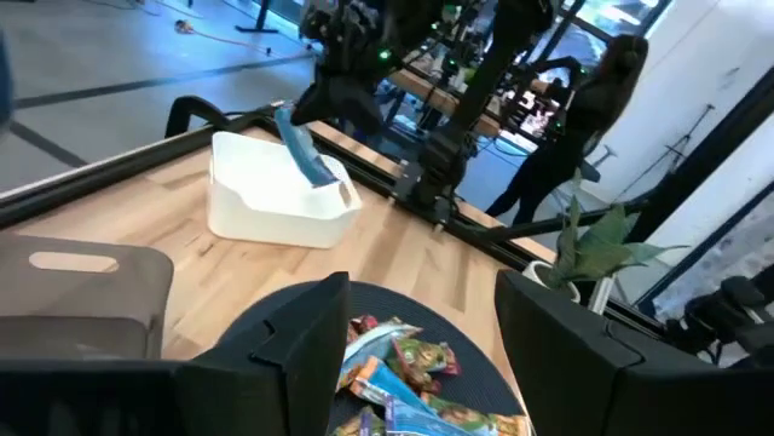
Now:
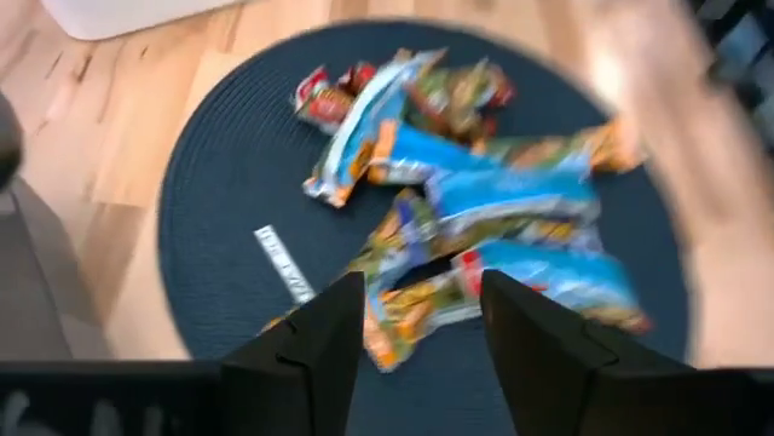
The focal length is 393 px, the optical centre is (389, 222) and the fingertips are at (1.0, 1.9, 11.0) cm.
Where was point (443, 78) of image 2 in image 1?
[416, 344]
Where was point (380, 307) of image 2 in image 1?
out of view
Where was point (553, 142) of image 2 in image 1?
[473, 414]
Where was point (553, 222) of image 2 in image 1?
out of view
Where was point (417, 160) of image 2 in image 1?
[384, 389]
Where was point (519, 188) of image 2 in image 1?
[445, 432]
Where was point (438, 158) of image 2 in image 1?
[398, 392]
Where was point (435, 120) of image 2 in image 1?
[403, 368]
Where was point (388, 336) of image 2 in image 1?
out of view
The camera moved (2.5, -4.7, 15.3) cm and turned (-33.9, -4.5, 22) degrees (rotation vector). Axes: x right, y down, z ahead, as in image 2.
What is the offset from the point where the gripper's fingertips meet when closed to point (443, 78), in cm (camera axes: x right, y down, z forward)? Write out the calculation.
In image 1: (416, 344)
Lens distortion: small
Without the rotation = (416, 344) rotated by (33.9, 4.5, -22) degrees = (446, 84)
Shift in y = 84 - 78 = 6 px, too small to triangulate
Depth ≈ 26.5 cm
Right of the camera = (x - centre x) · depth / focal length = (443 - 389) · 26.5 / 393 = 3.6 cm
Down from the camera = (y - centre y) · depth / focal length = (78 - 222) · 26.5 / 393 = -9.7 cm
From the fingertips = (right, down, depth) - fingertips = (3.6, -9.7, 26.5) - (1.0, 1.9, 11.0) = (2.6, -11.6, 15.5) cm
Between the fingers? no
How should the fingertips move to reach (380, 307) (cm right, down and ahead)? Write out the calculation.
In image 1: out of view, so can't triangulate
Depth ≈ 21.1 cm
Right of the camera = (x - centre x) · depth / focal length = (380 - 389) · 21.1 / 393 = -0.5 cm
Down from the camera = (y - centre y) · depth / focal length = (307 - 222) · 21.1 / 393 = 4.6 cm
From the fingertips = (right, down, depth) - fingertips = (-0.5, 4.6, 21.1) - (1.0, 1.9, 11.0) = (-1.5, 2.7, 10.1) cm
Between the fingers? no
